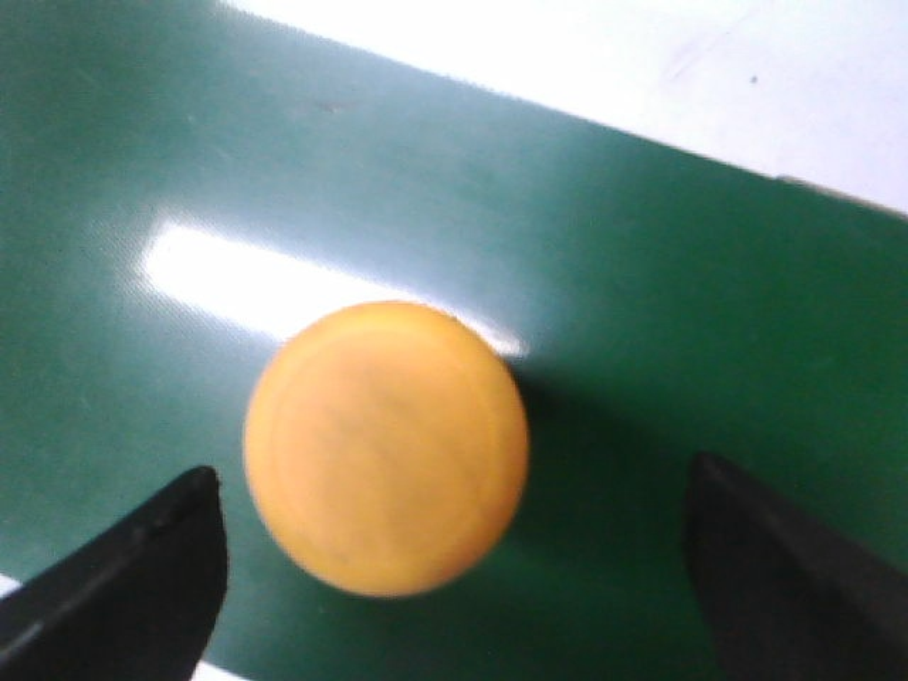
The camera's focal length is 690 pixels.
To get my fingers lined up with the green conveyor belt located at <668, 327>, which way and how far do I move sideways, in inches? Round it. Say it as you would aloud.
two inches to the right
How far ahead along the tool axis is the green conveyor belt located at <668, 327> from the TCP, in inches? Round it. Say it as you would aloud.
two inches
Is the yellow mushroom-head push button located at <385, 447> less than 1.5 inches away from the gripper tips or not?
yep
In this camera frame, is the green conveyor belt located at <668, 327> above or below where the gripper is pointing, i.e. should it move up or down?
up
